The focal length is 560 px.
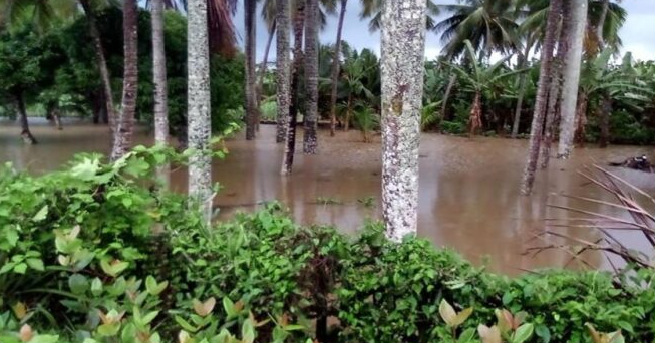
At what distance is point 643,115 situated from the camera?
21862 mm

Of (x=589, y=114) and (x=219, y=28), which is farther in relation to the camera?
(x=589, y=114)

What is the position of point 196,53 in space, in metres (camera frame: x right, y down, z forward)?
(-2.01, -1.80, 8.55)

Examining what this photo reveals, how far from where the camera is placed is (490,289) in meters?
3.15

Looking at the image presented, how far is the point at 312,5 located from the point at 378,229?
45.8ft

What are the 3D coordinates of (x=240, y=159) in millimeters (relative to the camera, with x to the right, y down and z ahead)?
(-2668, -353, 17080)

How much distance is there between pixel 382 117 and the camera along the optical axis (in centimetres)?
525

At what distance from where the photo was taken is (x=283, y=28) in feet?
63.9

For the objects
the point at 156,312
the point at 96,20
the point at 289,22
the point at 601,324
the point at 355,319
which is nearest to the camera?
the point at 156,312

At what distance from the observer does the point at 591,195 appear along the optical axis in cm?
1257

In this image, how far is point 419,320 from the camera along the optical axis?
329 cm

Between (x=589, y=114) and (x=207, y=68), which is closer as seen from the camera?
(x=207, y=68)

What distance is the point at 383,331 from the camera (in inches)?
131

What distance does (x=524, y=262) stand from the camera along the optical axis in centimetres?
798

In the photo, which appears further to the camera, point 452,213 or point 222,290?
point 452,213

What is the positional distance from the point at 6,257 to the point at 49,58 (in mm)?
16593

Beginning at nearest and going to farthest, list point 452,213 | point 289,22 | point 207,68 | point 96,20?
point 207,68 → point 452,213 → point 96,20 → point 289,22

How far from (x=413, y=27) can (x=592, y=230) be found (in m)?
6.27

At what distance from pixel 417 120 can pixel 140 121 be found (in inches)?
571

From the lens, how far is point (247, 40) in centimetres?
2351

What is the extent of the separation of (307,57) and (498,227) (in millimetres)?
8601

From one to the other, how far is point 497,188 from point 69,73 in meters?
12.8

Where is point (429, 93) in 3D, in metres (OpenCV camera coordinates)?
(5.02, -3.81, 27.40)
